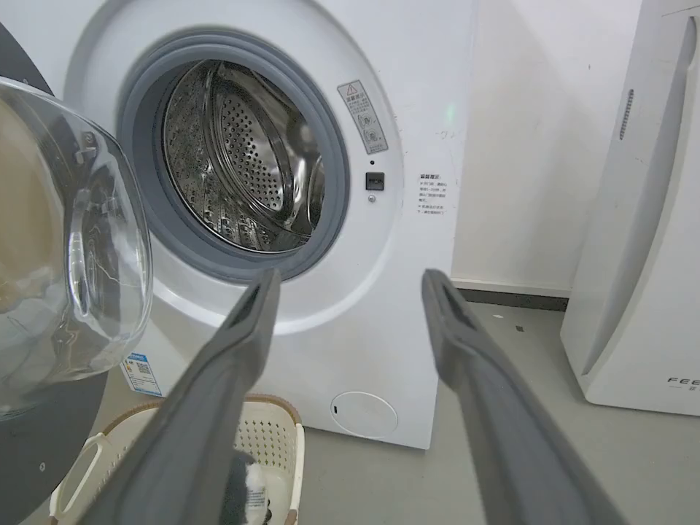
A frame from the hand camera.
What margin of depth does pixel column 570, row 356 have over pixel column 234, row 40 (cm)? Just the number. 39.0
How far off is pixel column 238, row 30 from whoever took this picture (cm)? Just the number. 38.7
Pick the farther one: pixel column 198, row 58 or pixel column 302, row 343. pixel column 302, row 343
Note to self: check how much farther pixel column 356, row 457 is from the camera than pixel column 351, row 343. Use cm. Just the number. 9.6
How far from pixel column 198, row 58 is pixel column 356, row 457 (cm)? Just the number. 64.3
